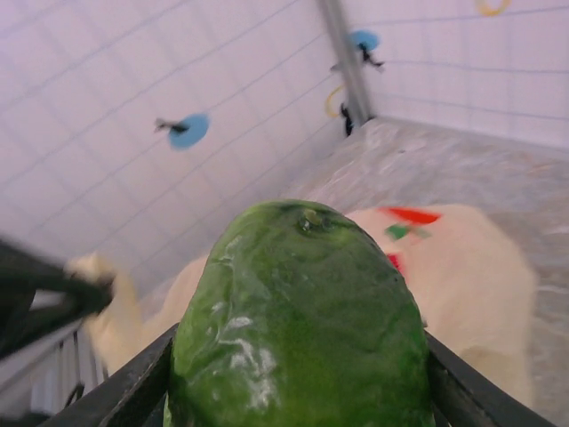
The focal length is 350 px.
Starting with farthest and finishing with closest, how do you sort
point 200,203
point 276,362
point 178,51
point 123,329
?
point 200,203 → point 178,51 → point 123,329 → point 276,362

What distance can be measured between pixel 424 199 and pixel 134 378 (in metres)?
0.537

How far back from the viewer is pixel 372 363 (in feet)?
0.221

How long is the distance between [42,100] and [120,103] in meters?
0.108

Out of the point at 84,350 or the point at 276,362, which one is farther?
the point at 84,350

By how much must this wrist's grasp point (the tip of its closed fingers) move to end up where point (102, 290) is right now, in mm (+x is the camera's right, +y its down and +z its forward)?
(-95, 4, 78)

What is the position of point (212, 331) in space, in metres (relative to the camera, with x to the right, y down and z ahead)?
(-0.015, 0.024, 0.072)

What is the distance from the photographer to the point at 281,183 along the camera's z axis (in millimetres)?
799

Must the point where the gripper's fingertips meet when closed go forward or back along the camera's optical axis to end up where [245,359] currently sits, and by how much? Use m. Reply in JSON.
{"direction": "back", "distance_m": 0.029}

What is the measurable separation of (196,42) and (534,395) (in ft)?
2.186

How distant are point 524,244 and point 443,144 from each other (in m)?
0.260

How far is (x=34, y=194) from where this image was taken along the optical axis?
21.84 inches

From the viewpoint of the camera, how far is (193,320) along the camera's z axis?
3.04 inches

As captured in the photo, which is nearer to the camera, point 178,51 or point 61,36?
point 61,36

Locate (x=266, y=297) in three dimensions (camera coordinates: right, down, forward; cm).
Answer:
(-0.4, 1.7, 7.2)

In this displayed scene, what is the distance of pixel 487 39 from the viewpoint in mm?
507

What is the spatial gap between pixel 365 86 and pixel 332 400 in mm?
814

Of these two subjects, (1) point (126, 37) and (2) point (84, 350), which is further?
(2) point (84, 350)

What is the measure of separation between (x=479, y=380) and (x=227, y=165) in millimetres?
683

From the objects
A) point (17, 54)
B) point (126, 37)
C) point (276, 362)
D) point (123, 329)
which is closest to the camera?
point (276, 362)

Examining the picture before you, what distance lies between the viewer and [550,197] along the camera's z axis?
0.449 meters

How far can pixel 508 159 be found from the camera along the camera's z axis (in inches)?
20.78

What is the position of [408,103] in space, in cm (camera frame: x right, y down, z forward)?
(25.1, -22.9, 72.0)

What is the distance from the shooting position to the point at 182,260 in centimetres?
73.6

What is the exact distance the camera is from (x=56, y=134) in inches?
21.34

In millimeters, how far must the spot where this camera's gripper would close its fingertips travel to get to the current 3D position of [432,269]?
165

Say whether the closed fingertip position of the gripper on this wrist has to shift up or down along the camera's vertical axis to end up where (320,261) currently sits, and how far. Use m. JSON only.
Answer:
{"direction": "up", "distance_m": 0.024}
